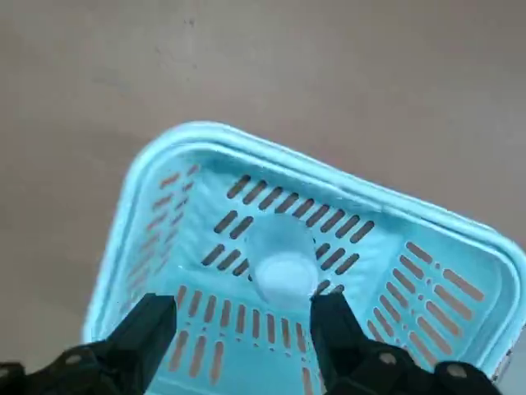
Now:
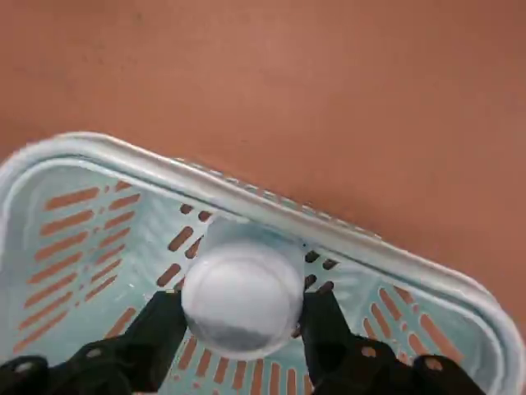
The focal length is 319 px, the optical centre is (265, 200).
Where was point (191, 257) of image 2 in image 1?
[235, 237]
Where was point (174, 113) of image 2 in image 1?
[222, 109]
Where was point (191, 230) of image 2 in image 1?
[236, 213]
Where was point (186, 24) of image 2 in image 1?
[234, 31]
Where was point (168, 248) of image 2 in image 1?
[214, 230]
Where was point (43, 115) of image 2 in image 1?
[99, 112]
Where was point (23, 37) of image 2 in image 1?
[82, 41]
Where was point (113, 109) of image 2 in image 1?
[165, 106]
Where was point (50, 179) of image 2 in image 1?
[173, 162]
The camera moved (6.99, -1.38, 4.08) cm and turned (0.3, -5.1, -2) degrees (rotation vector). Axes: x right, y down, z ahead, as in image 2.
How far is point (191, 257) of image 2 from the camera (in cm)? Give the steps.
Same point in image 1: (235, 237)
Lens distortion: small
Corrected for the turn = (235, 237) rotated by (-0.3, 5.1, 2) degrees = (262, 238)
Disparity in x = 262 - 191 = 71 px
Pixels from centre = 262 - 265 = -3 px
Depth = (focal length * move right - pixels from centre * move ahead) / disparity = (319 * 6.99 - (-3) * 4.08) / 71 = (2229.81 - (-12.24)) / 71 = 2242.05 / 71 = 31.6 cm
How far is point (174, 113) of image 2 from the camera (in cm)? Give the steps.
Same point in image 1: (222, 109)
Lens distortion: small
Corrected for the turn = (222, 109) rotated by (-0.3, 5.1, 2) degrees = (254, 111)
Disparity in x = 254 - 174 = 80 px
Pixels from centre = 254 - 265 = -11 px
Depth = (focal length * move right - pixels from centre * move ahead) / disparity = (319 * 6.99 - (-11) * 4.08) / 80 = (2229.81 - (-44.88)) / 80 = 2274.69 / 80 = 28.4 cm
